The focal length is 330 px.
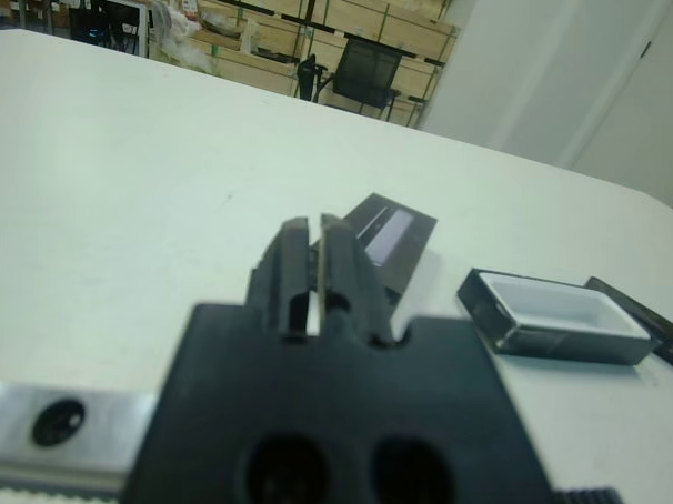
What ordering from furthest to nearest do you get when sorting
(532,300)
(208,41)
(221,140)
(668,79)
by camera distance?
(208,41) > (668,79) > (221,140) > (532,300)

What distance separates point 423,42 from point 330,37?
640 mm

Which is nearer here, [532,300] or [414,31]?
[532,300]

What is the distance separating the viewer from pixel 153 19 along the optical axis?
2.076 meters

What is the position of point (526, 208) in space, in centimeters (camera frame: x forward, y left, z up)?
(42.2, -23.6, 5.5)

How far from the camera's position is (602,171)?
2.114 m

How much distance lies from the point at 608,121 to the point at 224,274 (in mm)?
2756

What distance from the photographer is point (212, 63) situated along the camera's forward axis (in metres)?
2.292

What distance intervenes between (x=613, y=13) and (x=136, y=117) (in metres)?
2.682

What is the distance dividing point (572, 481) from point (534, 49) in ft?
8.539

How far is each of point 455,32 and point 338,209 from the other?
2.521 metres

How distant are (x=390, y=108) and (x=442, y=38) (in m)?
0.544

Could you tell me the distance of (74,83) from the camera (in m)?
0.364

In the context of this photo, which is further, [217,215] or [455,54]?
[455,54]

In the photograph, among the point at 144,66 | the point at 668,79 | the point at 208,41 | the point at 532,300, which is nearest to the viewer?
the point at 532,300

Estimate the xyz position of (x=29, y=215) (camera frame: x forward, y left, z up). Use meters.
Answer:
(0.172, 0.173, 0.020)

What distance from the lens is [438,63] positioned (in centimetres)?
232.9

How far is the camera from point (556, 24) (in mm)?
1980

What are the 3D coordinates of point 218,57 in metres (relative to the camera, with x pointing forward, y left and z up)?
(2.273, 0.843, 1.391)

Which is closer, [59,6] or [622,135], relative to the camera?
[622,135]

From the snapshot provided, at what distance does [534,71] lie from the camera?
6.945 ft

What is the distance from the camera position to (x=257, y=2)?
221.6cm

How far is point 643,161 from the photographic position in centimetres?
189.1
